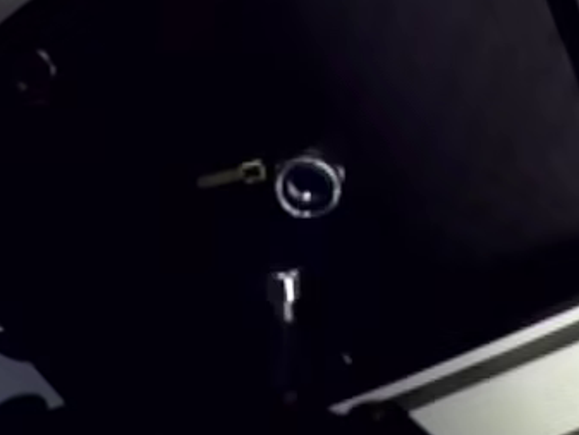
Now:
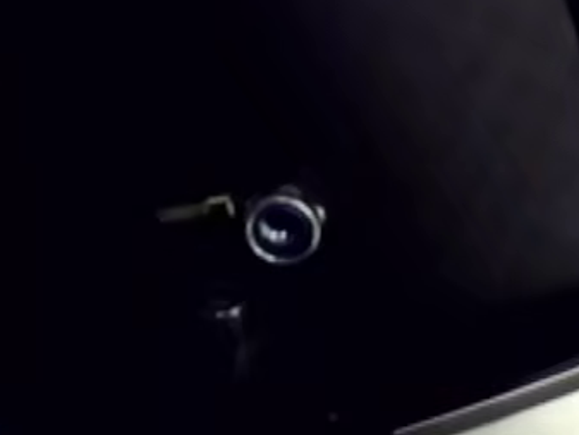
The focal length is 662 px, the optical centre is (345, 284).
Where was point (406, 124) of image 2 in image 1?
[409, 94]
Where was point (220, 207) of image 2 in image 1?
[253, 171]
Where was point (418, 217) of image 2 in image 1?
[424, 175]
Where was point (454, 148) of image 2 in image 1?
[452, 113]
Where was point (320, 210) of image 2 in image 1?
[339, 168]
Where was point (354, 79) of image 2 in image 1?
[363, 57]
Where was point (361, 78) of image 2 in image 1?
[369, 55]
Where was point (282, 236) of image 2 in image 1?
[307, 193]
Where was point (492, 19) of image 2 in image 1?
[476, 0]
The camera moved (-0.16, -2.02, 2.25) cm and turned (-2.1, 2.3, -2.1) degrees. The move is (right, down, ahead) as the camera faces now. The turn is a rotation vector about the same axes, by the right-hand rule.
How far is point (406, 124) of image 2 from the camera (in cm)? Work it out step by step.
In image 1: (409, 94)
Lens distortion: too large to triangulate
Depth by eye ≈ 14.9 cm
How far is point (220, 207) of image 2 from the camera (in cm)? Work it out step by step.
In image 1: (253, 171)
Lens distortion: small
With the camera's turn undone = (253, 171) rotated by (2.1, -2.3, 2.1) degrees = (230, 141)
Parallax in y = 141 - 207 = -66 px
Pixels from centre = 141 - 284 = -143 px
Depth = (focal length × move down - pixels from centre × move ahead) / parallax = (662 × (-2.02) - (-143) × 2.25) / (-66) = (-1337.24 - (-321.75)) / (-66) = -1015.49 / (-66) = 15.4 cm
